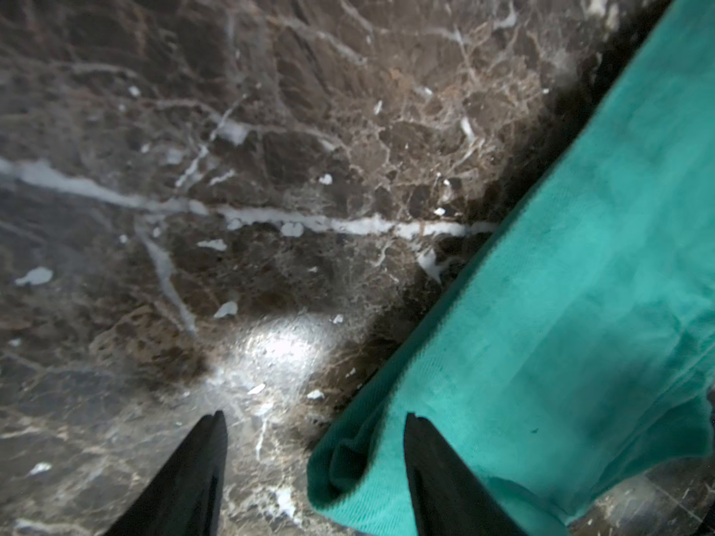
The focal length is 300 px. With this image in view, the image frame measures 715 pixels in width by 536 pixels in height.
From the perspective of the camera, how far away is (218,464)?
0.282 feet

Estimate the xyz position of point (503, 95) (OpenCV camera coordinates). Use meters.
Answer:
(0.061, -0.069, 0.134)

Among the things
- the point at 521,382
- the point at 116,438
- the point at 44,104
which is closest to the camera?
the point at 44,104

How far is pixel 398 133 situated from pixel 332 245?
1.87 inches

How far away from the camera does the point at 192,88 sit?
82 millimetres

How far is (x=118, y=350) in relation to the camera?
3.56 inches

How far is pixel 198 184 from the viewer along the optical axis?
8.9cm

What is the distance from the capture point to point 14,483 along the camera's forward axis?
0.09m

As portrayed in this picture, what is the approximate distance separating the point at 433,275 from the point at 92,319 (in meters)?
0.13

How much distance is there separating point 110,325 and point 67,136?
0.175 ft

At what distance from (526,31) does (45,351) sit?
0.679ft

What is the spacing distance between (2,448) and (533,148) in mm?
230

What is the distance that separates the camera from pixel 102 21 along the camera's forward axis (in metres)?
0.07

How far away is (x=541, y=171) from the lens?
15.6 centimetres

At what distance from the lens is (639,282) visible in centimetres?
18.2

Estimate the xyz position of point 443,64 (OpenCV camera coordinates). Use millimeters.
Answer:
(32, -73, 118)

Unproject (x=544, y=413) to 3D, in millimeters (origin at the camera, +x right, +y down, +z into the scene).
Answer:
(102, 75, 182)

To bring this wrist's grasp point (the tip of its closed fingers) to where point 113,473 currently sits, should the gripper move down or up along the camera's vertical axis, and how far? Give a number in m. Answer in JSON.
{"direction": "down", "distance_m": 0.021}

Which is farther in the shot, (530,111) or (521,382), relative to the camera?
(521,382)

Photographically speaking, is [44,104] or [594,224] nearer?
[44,104]

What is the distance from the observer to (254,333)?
4.35 inches

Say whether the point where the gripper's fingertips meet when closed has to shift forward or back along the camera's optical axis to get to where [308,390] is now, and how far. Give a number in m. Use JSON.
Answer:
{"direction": "forward", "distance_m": 0.033}

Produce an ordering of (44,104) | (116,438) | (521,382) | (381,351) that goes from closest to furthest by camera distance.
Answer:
(44,104) → (116,438) → (381,351) → (521,382)

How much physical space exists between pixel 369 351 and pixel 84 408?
107 mm

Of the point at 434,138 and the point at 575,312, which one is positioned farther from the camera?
the point at 575,312

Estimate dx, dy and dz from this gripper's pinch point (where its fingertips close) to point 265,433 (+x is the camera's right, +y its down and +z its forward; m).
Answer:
(-0.028, 0.017, 0.029)

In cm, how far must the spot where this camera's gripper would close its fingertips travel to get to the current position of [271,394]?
3.5
